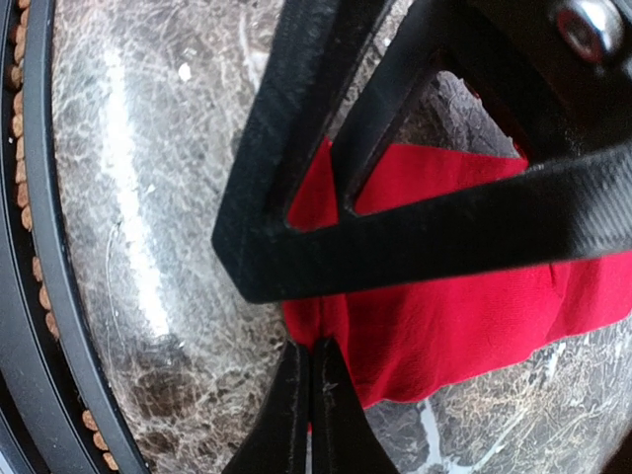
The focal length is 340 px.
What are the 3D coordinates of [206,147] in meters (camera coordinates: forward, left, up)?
(0.085, 0.026, 0.024)

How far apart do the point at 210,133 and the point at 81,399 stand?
0.312 feet

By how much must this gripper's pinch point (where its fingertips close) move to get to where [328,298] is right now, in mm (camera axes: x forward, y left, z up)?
(5, -5, 14)

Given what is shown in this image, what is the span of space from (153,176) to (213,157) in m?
0.017

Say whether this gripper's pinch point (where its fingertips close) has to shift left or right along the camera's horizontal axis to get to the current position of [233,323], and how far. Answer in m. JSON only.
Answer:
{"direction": "left", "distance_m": 0.021}

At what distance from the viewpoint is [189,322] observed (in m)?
0.086

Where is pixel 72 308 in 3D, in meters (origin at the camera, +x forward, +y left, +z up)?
(0.078, 0.066, -0.020)

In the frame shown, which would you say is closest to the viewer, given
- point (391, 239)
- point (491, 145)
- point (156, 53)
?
point (391, 239)

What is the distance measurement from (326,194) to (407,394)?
0.226 feet

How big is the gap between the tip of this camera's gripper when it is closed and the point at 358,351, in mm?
19

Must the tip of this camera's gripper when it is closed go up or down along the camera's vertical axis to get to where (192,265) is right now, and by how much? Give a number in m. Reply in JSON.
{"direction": "up", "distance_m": 0.023}

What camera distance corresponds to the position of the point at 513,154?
10.8 cm

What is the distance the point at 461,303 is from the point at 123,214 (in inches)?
4.08

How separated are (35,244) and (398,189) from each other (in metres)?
0.111

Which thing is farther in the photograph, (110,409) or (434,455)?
(434,455)

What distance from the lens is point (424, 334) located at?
96 millimetres

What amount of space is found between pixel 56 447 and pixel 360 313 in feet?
0.365

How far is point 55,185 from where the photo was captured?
0.249 ft

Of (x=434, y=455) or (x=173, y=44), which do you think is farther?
(x=434, y=455)

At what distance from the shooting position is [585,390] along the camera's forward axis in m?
0.131

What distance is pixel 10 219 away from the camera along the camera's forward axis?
0.073m

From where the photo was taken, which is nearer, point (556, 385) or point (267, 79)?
point (267, 79)

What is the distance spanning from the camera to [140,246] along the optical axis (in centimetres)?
8.3

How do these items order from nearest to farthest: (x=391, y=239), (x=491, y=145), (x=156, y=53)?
(x=391, y=239) < (x=156, y=53) < (x=491, y=145)

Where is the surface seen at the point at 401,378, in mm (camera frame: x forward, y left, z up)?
(97, -30, -44)

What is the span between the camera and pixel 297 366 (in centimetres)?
6.6

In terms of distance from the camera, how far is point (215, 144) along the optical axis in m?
0.086
